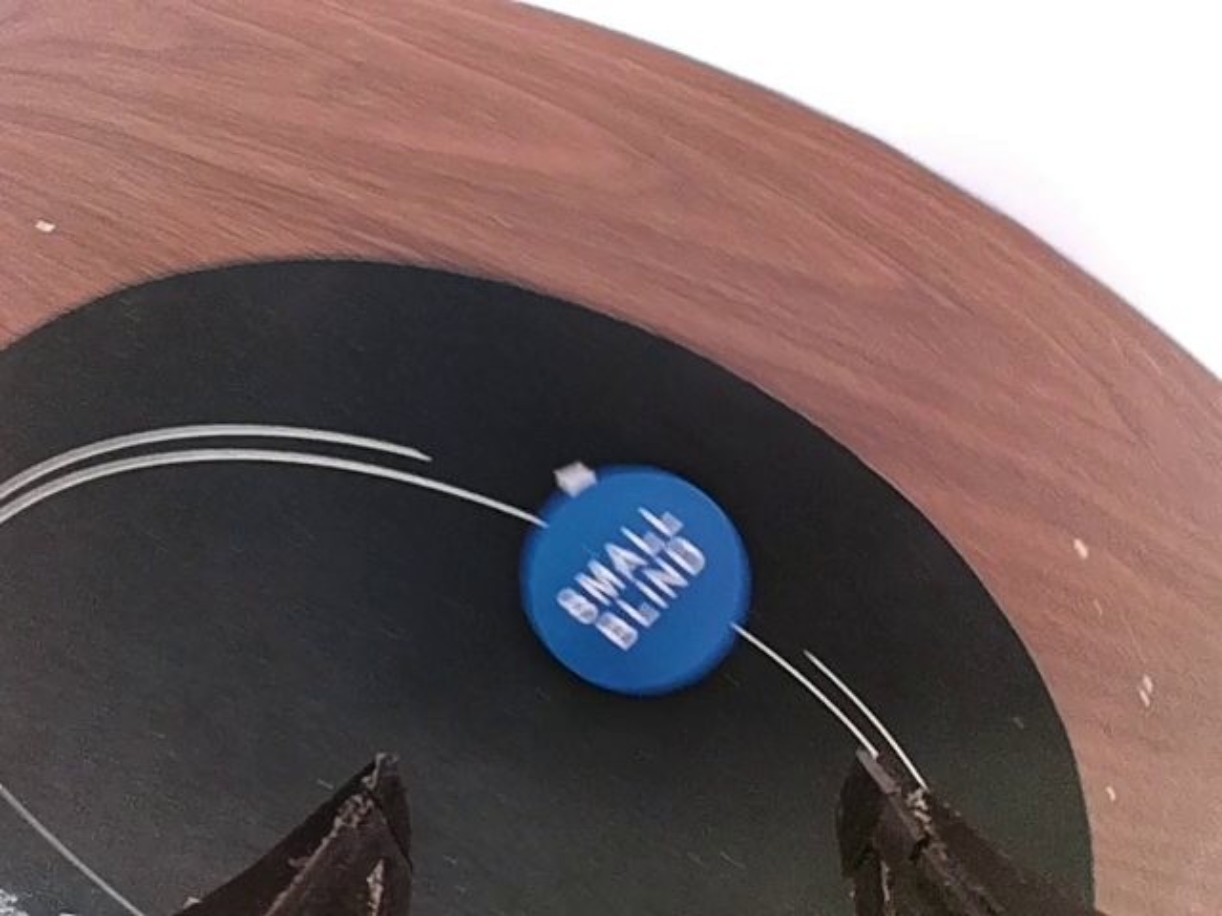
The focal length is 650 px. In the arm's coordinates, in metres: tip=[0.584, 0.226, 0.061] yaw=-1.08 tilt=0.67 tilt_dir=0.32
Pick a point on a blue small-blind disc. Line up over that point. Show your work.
Blue small-blind disc: at (634, 571)
Where the gripper would land: (605, 748)
Gap right in the image ≈ 0.006 m
Gap up in the image ≈ 0.040 m
Image right, in the arm's axes = (cos(yaw), sin(yaw)) = (cos(-1.08), sin(-1.08)) = (0.471, -0.882)
Image up, in the arm's axes = (-sin(yaw), cos(yaw)) = (0.882, 0.471)
Move = gap right × image right + gap up × image up = 0.006 × (0.471, -0.882) + 0.040 × (0.882, 0.471) = (0.038, 0.014) m
New position = tip + move = (0.584, 0.226) + (0.038, 0.014) = (0.622, 0.240) m
Distance to move = √(0.038² + 0.014²) = 0.040 m
Already lined up (within 0.02 m)? 0.040 ≥ 0.02, so no
